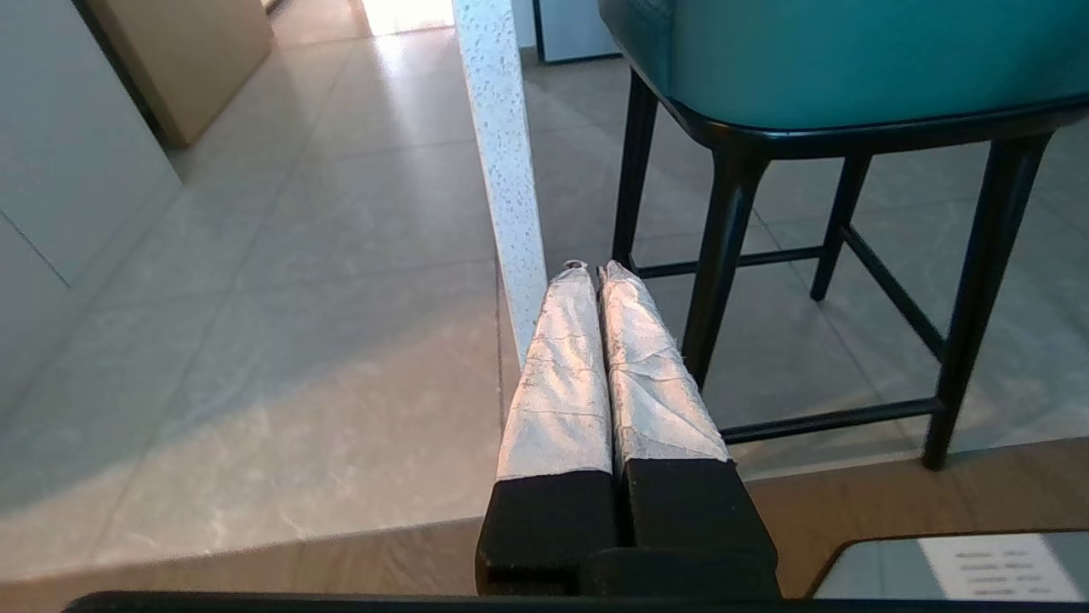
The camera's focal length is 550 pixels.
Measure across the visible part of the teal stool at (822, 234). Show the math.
Actual size ≈ 49.3 cm
Endpoints: (614, 234), (1015, 234)
Size in pixels = 1015 − 614 = 401 px
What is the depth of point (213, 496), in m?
0.86
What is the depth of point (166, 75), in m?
1.70
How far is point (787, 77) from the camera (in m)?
0.38
